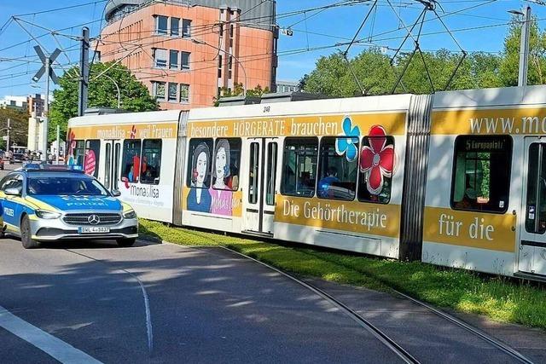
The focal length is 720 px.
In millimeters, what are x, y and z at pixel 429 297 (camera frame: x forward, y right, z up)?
(10133, 2190, -1611)

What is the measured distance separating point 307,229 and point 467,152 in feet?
13.6

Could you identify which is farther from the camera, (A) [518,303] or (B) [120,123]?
(B) [120,123]

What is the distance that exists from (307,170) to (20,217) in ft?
19.4

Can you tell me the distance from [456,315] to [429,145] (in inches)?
167

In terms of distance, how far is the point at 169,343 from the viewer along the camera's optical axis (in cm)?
704

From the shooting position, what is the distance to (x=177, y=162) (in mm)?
19484

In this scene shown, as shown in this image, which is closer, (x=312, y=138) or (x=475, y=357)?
(x=475, y=357)

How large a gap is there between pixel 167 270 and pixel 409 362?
6108 mm

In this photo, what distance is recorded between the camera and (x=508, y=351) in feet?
23.6

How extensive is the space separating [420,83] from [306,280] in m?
58.5

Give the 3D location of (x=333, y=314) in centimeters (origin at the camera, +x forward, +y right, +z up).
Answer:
(877, 74, -161)

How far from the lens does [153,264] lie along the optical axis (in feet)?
41.3

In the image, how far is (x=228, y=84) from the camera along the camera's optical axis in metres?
79.4

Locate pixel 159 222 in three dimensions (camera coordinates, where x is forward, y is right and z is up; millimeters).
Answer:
(20859, -3280, -1155)

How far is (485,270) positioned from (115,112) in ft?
55.0

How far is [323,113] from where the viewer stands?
14.9 m

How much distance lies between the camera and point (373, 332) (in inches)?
308

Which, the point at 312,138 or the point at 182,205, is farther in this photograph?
the point at 182,205

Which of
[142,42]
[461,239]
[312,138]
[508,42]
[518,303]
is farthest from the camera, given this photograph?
[142,42]

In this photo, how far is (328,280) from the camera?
11.5m

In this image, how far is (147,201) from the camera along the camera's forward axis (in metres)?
20.8

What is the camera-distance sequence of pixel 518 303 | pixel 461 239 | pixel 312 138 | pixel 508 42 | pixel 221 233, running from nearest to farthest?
pixel 518 303 < pixel 461 239 < pixel 312 138 < pixel 221 233 < pixel 508 42
